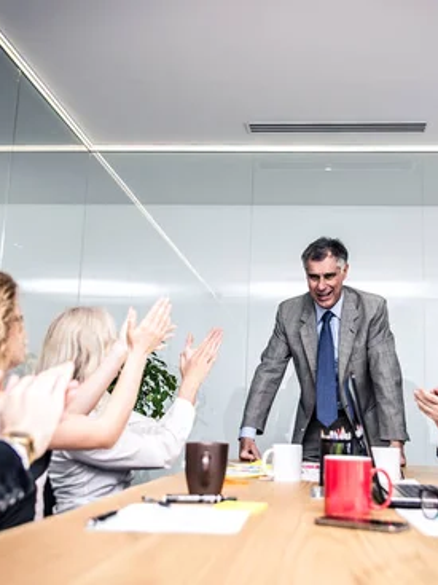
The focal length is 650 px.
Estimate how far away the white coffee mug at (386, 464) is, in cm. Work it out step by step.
Opposite edges: (392, 447), (392, 485)
Real span ~ 9.4 cm
Span in pixels = 485 - 447 = 38 px
Depth = focal length * real span / span in pixels = 650 * 9.4 / 38 = 160.8 cm
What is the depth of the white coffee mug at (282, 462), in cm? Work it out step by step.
Opposite edges: (262, 460), (302, 460)
Real span ~ 11.2 cm
Span in pixels = 302 - 262 = 40 px
Depth = focal length * real span / span in pixels = 650 * 11.2 / 40 = 182.0 cm
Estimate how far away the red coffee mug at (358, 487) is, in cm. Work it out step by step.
Opposite edges: (323, 487), (392, 487)
Real span ~ 11.4 cm
Span in pixels = 392 - 323 = 69 px
Depth = focal length * real span / span in pixels = 650 * 11.4 / 69 = 107.4 cm
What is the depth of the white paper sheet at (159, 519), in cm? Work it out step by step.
Opposite edges: (89, 521), (243, 525)
Real span ~ 22.7 cm
Span in pixels = sqrt((243 - 89)**2 + (525 - 521)**2) = 154 px
Depth = focal length * real span / span in pixels = 650 * 22.7 / 154 = 95.8 cm
